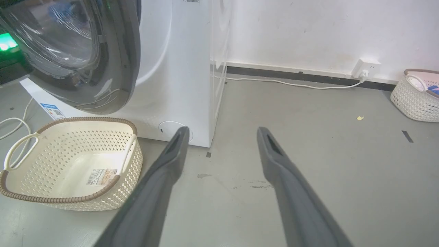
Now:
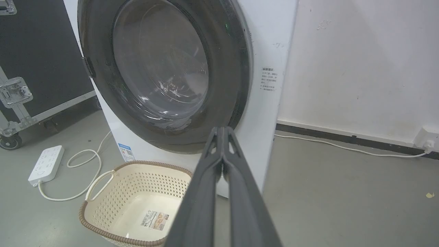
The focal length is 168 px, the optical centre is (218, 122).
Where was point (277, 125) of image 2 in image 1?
[229, 67]
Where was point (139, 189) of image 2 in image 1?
[79, 150]
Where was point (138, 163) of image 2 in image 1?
[67, 121]
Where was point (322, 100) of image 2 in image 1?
[271, 36]
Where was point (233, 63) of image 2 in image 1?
out of view
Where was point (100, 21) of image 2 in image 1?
out of view
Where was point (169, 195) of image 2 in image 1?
[115, 151]
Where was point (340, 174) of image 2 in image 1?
[286, 108]
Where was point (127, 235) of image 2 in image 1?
[72, 197]
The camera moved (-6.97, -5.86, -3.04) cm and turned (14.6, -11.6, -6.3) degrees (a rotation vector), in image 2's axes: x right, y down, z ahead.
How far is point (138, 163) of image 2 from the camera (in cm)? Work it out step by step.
In image 1: (67, 121)
Lens distortion: too large to triangulate
Estimated depth ≈ 59.1 cm
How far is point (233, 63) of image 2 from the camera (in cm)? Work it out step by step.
In image 1: out of view, so can't triangulate
Estimated depth ≈ 30.0 cm
